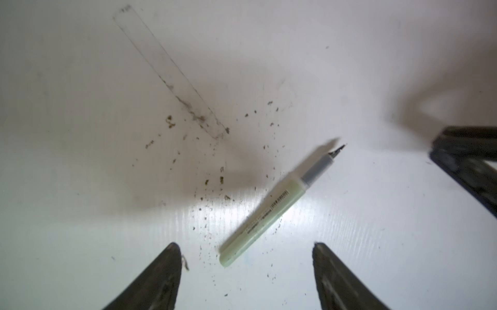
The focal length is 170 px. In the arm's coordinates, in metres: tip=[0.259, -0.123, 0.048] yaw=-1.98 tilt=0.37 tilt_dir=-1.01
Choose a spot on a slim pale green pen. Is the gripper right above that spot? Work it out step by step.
Slim pale green pen: pixel (270, 212)
Spot straight below the gripper: (237, 218)
Offset right in the picture ≈ 0.025 m
Offset up in the picture ≈ 0.002 m
Picture right, in the arm's axes = (cos(yaw), sin(yaw)) = (cos(-1.98), sin(-1.98)) = (-0.398, -0.917)
Picture up, in the arm's axes = (-sin(yaw), cos(yaw)) = (0.917, -0.398)
Move = offset right × picture right + offset up × picture up = 0.025 × (-0.398, -0.917) + 0.002 × (0.917, -0.398) = (-0.008, -0.024) m
New position = tip + move = (0.259, -0.123) + (-0.008, -0.024) = (0.251, -0.147) m
Length of the move = √((-0.008)² + (-0.024)²) = 0.025 m
Lined up (within 0.02 m)? 0.025 ≥ 0.02, so no
